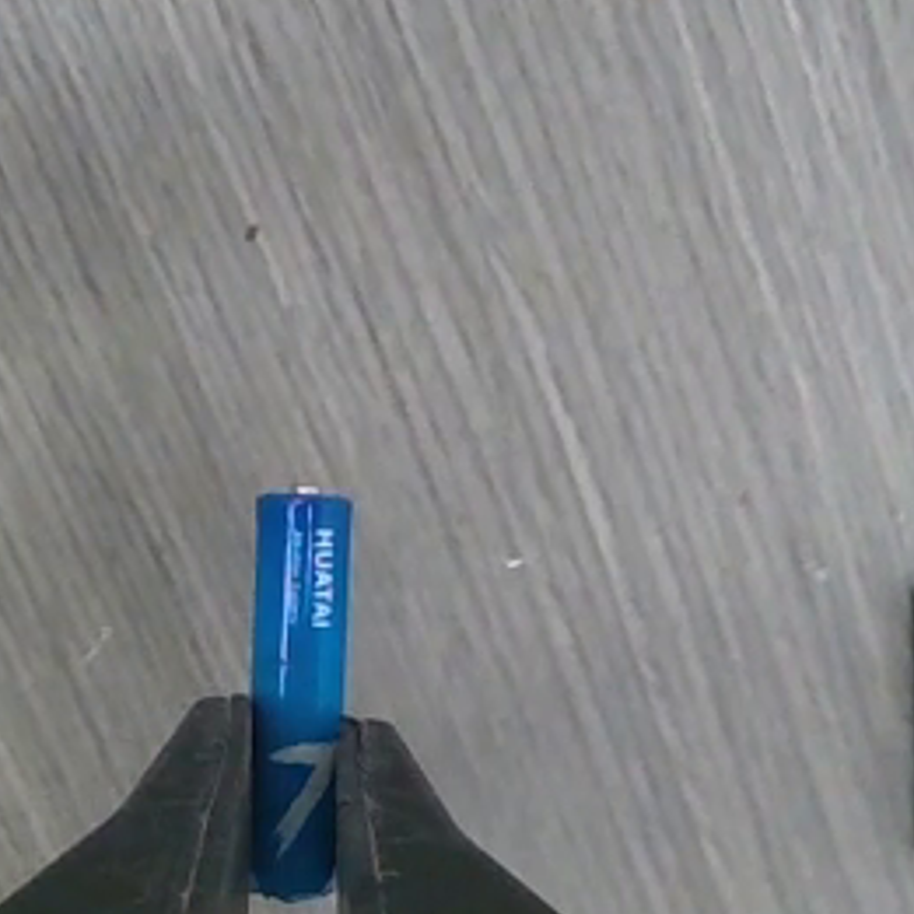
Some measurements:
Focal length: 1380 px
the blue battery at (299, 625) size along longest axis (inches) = 1.6
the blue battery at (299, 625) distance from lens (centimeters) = 14.0
